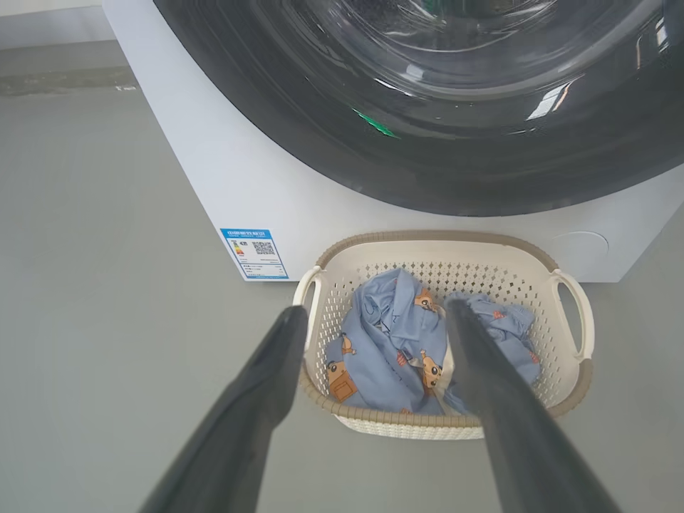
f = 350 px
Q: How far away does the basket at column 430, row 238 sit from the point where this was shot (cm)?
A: 42.1 centimeters
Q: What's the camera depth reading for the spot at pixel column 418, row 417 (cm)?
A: 29.5 centimeters
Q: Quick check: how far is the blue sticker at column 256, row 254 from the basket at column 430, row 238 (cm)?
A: 23.9 centimeters
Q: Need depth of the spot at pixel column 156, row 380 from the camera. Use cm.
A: 49.1 centimeters
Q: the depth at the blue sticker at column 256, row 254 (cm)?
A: 50.0 centimeters
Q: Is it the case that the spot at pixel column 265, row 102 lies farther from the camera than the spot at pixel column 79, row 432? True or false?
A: False
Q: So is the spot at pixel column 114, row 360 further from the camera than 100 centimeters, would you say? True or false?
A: False
